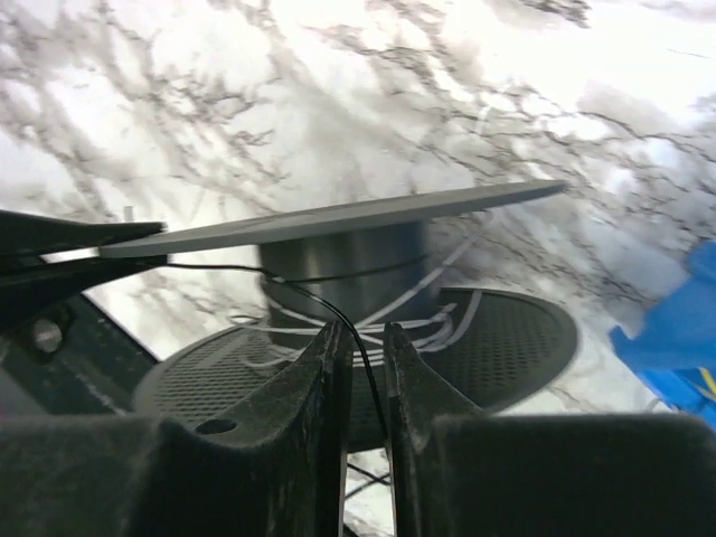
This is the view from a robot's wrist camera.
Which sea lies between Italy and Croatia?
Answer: The Adriatic Sea
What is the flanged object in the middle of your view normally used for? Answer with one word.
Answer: Winding
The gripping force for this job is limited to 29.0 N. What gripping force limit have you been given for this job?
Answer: 29.0 N
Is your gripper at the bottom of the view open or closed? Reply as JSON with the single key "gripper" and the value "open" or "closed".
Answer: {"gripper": "open"}
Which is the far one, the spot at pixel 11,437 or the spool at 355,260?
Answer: spool at 355,260
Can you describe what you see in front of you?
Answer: A dark grey spool with two wide flanges lies on a white surface with grey marbling, with pale strands loosely looped around its core and a thin black wire running across it. Black pointed tips reach in from the left at the edge of one flange, and my own black fingers are at the bottom of the view. Something bright blue is at the right edge.
